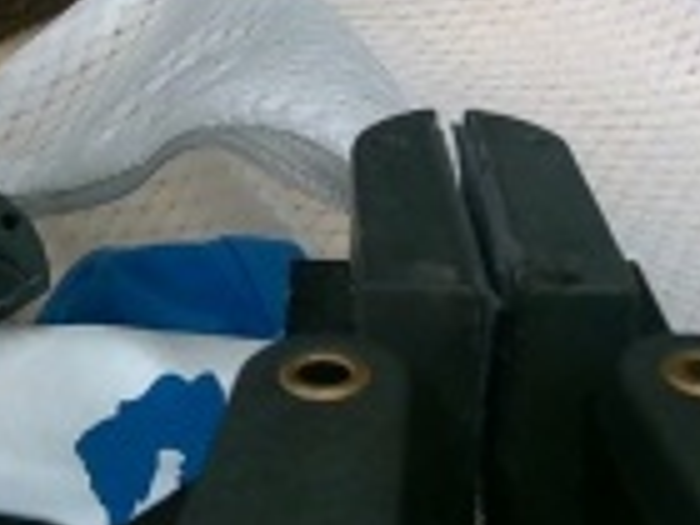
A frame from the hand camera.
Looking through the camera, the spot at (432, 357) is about 8.1 cm away.
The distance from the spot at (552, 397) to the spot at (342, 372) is 1.7 cm.
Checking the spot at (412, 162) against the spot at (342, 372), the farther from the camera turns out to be the spot at (412, 162).
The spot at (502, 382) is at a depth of 8.3 cm.
